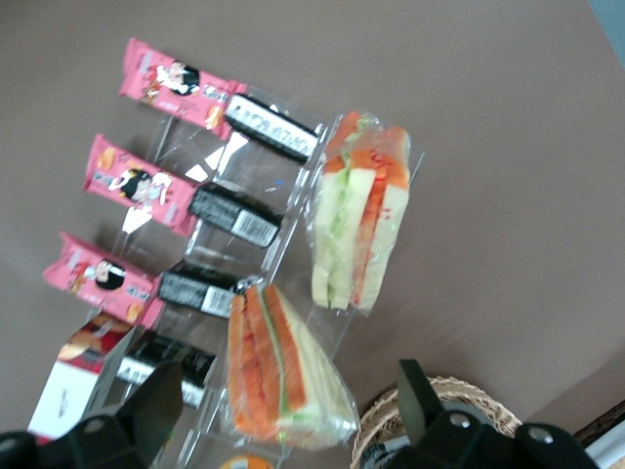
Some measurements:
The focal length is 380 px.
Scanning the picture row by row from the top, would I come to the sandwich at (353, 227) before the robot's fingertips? Yes.
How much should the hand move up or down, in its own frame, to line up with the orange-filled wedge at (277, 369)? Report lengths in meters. You'd move 0.036 meters down.
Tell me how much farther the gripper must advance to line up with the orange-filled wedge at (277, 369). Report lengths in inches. Approximately 2.6 inches.
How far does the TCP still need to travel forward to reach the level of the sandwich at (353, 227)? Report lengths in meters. That'd be 0.067 meters.
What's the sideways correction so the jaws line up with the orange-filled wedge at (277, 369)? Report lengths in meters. My estimate is 0.014 meters left.
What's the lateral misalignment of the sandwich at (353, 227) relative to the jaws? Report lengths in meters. Approximately 0.030 meters right.
